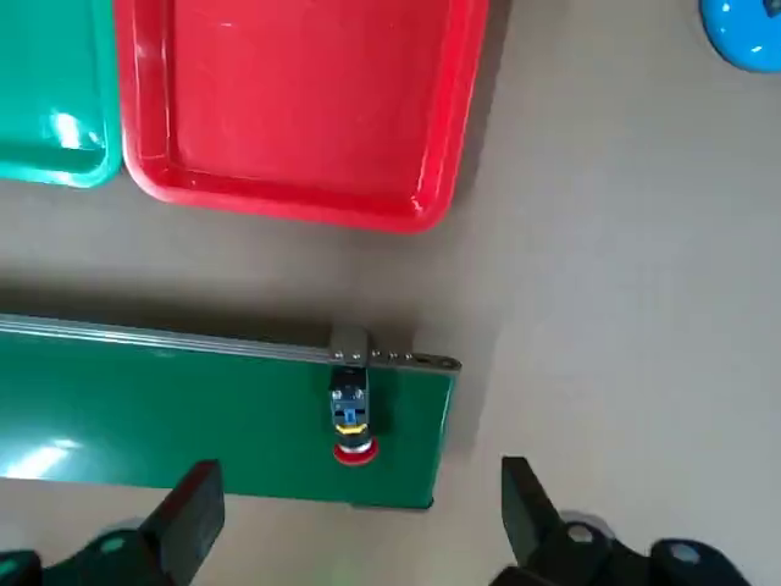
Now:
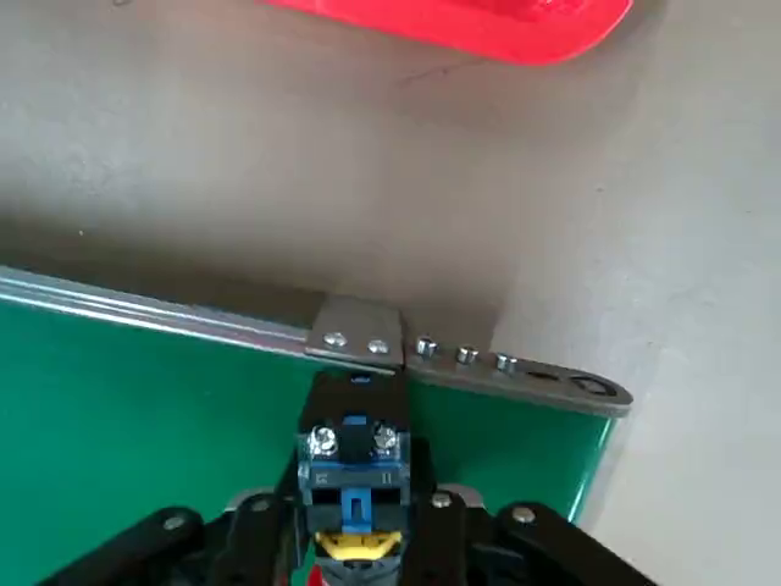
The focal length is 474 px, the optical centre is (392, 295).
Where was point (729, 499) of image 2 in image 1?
[543, 406]
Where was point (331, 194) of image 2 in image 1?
[330, 280]
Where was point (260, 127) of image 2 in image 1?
[294, 253]
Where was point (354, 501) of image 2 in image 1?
[349, 413]
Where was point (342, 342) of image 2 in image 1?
[341, 355]
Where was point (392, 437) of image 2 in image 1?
[360, 391]
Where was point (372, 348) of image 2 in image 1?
[354, 356]
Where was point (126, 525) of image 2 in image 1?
[258, 434]
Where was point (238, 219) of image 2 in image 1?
[286, 294]
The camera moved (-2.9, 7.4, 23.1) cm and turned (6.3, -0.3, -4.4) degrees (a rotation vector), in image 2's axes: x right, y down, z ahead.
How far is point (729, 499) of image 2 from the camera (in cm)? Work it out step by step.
Match in image 1: (543, 406)
Lens distortion: small
Corrected for the turn = (543, 406) rotated by (-6.3, 0.3, 4.4) degrees = (540, 475)
Shift in x = 540 - 729 = -189 px
Pixels from centre = 540 - 392 = 148 px
Depth = (focal length × move right - pixels from centre × move ahead) / shift = (474 × (-2.9) - 148 × 23.1) / (-189) = (-1374.6 - 3418.8) / (-189) = -4793.4 / (-189) = 25.4 cm
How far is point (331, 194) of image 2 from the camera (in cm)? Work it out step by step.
Match in image 1: (330, 280)
Lens distortion: small
Corrected for the turn = (330, 280) rotated by (-6.3, 0.3, 4.4) degrees = (332, 328)
Shift in y = 328 - 194 = 134 px
Pixels from centre = 328 - 295 = 33 px
Depth = (focal length × move down - pixels from centre × move ahead) / shift = (474 × 7.4 - 33 × 23.1) / 134 = (3507.6 - 762.3) / 134 = 2745.3 / 134 = 20.5 cm
